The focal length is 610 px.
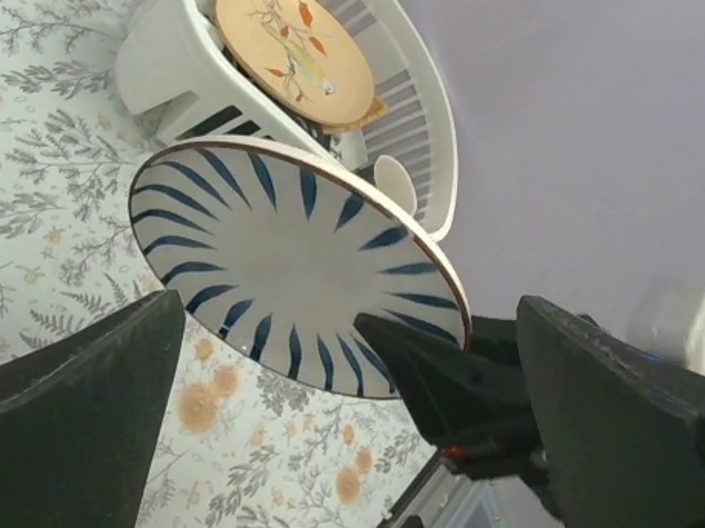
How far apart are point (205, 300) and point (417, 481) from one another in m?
0.513

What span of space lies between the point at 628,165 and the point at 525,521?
1.797 feet

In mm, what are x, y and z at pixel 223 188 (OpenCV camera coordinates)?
(-65, -38, 303)

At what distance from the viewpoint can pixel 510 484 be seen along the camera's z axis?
91.4 centimetres

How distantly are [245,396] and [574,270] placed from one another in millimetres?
433

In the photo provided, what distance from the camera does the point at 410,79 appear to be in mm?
797

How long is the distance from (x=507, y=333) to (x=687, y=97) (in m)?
0.489

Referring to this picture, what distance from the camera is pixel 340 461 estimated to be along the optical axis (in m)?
0.696

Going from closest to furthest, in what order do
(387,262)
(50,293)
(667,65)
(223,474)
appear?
(387,262)
(50,293)
(223,474)
(667,65)

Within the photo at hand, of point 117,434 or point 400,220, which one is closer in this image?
point 117,434

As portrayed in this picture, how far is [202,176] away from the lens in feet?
0.979

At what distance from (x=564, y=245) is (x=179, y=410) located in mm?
497

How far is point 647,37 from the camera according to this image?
25.50 inches

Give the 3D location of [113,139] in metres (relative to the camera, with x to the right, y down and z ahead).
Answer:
(-0.228, -0.119, 0.569)

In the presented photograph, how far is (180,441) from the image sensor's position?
1.789 ft

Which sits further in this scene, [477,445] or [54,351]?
[477,445]

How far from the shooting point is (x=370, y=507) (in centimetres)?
71.3

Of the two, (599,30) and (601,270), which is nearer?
(599,30)

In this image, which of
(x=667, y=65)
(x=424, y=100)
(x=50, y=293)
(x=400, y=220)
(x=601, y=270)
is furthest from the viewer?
(x=424, y=100)

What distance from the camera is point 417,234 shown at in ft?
0.902

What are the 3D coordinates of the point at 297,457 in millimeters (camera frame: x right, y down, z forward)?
(-57, 204, 646)

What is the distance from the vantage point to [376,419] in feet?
2.498

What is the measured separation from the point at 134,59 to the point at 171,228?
0.933 feet
